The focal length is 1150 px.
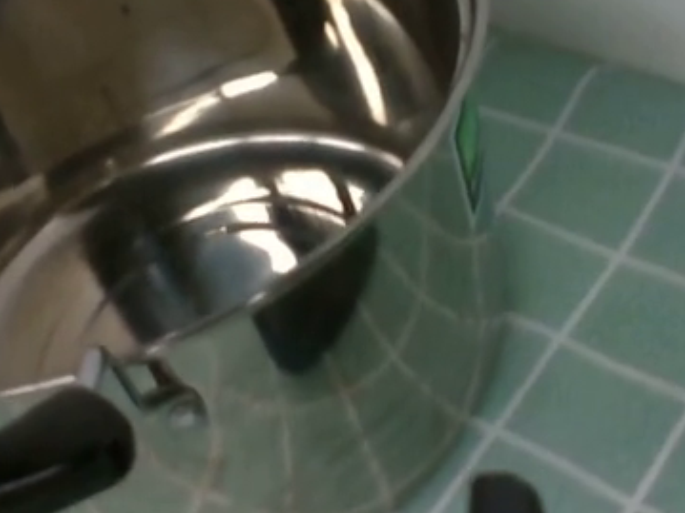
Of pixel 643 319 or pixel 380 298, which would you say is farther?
pixel 643 319

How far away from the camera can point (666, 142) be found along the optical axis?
43.4cm

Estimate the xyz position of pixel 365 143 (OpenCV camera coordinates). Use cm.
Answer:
(0.9, -4.3, 43.8)

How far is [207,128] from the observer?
0.452 meters

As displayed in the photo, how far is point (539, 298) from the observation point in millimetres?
402

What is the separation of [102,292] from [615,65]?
22.2 cm

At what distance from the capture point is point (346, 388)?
302mm

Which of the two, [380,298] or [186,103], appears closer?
[380,298]

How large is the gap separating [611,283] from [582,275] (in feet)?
0.034

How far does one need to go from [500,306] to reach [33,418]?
20.4 centimetres

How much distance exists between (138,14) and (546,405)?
201 mm

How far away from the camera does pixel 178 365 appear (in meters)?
0.249

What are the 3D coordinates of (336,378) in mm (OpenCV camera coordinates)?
(-1, 31, 297)

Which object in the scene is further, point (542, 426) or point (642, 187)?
point (642, 187)

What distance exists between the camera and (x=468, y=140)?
0.999ft

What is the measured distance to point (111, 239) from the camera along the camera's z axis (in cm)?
45.2

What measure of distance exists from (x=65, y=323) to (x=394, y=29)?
16.5 cm

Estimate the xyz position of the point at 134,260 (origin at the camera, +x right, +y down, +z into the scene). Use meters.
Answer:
(-0.080, 0.001, 0.449)

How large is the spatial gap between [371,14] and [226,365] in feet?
0.579

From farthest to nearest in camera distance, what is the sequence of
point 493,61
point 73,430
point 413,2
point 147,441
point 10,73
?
point 493,61
point 10,73
point 413,2
point 147,441
point 73,430

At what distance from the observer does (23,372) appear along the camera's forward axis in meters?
0.424

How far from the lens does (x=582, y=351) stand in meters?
0.383

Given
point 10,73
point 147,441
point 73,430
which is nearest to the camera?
point 73,430
